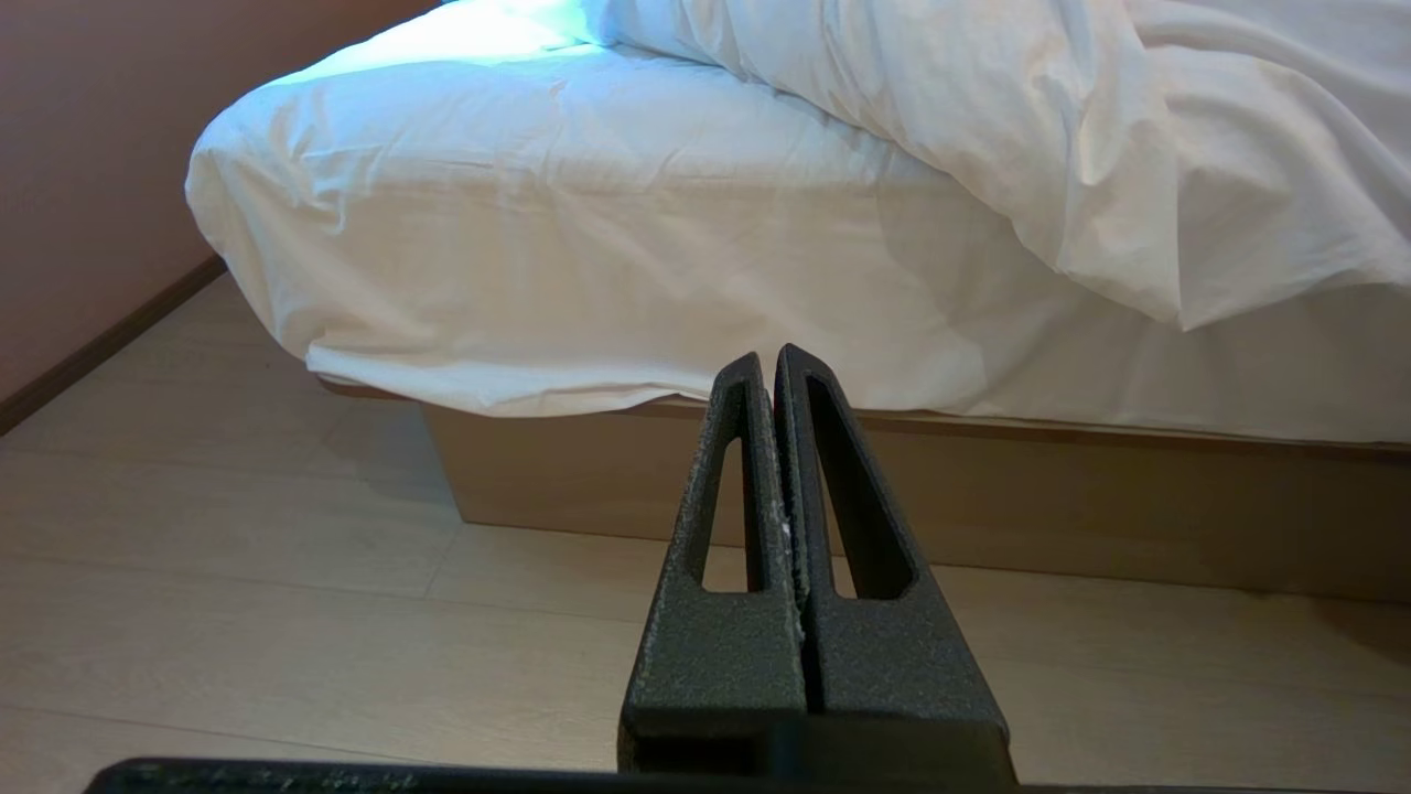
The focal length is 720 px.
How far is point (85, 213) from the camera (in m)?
1.319
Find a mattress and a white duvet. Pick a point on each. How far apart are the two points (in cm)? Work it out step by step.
Mattress: at (526, 218), depth ≈ 65.7 cm
White duvet: at (1177, 133), depth ≈ 47.9 cm
Offset in the image plane ≈ 48.3 cm
Depth offset = 65.7 - 47.9 = 17.8 cm
Distance = √(offset in the image plane² + depth offset²) = √(48.3² + 17.8²) = 51.5 cm
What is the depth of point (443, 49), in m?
0.806
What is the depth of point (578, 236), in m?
0.655
